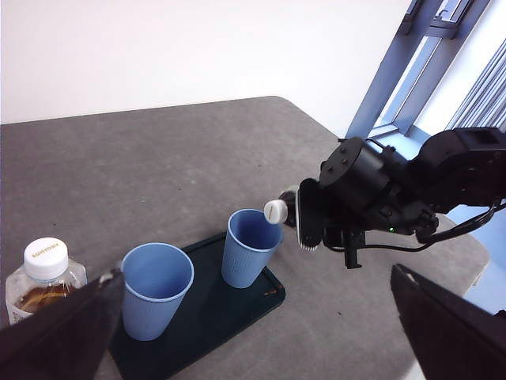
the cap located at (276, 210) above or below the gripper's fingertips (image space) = above
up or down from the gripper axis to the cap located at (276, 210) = down
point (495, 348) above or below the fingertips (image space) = below
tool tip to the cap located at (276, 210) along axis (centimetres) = 30.0
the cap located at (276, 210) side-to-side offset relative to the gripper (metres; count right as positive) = 0.020
